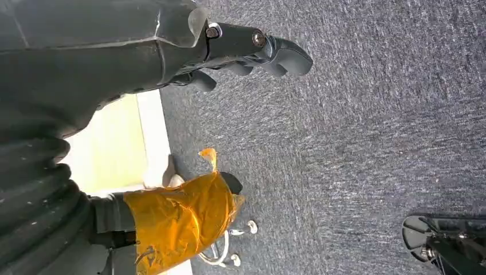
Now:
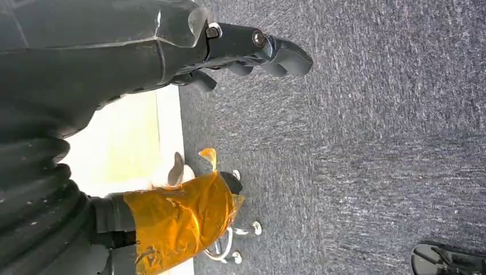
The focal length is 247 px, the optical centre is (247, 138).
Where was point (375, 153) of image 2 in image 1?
[357, 136]
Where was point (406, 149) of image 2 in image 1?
[384, 127]
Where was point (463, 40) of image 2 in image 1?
[423, 20]
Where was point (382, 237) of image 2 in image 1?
[373, 216]
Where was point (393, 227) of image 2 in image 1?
[382, 205]
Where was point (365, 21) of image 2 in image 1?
[333, 12]
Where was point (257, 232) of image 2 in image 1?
[253, 231]
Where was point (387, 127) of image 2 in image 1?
[365, 109]
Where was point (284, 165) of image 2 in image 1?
[272, 160]
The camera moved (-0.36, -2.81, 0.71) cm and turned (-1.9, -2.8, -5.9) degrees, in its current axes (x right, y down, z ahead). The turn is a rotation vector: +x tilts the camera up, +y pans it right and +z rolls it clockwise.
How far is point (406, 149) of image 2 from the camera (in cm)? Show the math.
Match in image 1: (384, 127)
Lens distortion: small
Corrected for the turn = (384, 127) rotated by (1.9, 2.8, 5.9) degrees = (401, 134)
Shift in y = 134 − 149 = -15 px
Pixels from centre = 134 − 138 = -4 px
Depth = (focal length × move down − pixels from centre × move ahead) ÷ shift = (247 × (-2.81) − (-4) × 0.71) ÷ (-15) = (-694.07 − (-2.84)) ÷ (-15) = -691.23 ÷ (-15) = 46.1 cm
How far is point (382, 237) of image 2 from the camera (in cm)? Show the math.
Match in image 1: (373, 216)
Lens distortion: small
Corrected for the turn = (373, 216) rotated by (1.9, 2.8, 5.9) degrees = (379, 222)
Shift in y = 222 − 237 = -15 px
Pixels from centre = 222 − 138 = 84 px
Depth = (focal length × move down − pixels from centre × move ahead) ÷ shift = (247 × (-2.81) − 84 × 0.71) ÷ (-15) = (-694.07 − 59.64) ÷ (-15) = -753.71 ÷ (-15) = 50.2 cm
